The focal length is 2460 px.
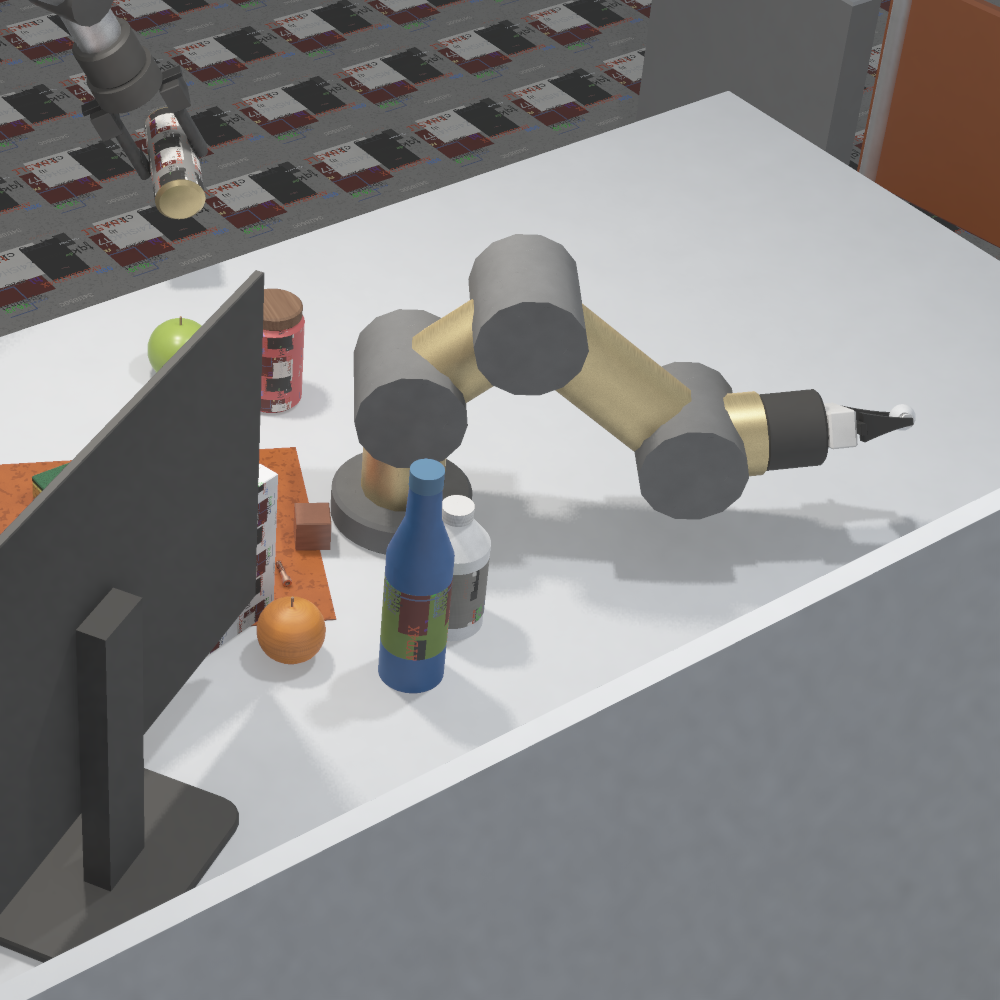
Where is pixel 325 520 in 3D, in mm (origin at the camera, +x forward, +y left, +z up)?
(2335, 166, -19)

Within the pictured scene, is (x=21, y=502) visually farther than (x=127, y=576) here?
Yes

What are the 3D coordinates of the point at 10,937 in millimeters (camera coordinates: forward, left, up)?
(1932, 385, -344)

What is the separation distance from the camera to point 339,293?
2.71 metres

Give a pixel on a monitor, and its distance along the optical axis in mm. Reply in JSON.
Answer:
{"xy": [124, 641], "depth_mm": 1847}

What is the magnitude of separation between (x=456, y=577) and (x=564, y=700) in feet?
0.48

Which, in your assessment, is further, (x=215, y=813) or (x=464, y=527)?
(x=464, y=527)

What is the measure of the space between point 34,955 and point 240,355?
499 mm

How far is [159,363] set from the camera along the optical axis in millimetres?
2517

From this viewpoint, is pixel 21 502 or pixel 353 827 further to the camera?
pixel 21 502

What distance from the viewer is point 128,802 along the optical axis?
1955mm

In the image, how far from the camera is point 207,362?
1.90 metres

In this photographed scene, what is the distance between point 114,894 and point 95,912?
2.4cm

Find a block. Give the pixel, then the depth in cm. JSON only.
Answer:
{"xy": [312, 526], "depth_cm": 233.1}

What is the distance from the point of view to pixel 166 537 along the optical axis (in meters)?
1.93

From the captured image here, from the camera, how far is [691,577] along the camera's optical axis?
236.9cm

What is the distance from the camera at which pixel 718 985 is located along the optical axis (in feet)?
7.14

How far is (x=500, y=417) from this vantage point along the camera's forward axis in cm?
254.8

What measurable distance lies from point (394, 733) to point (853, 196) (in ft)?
3.64
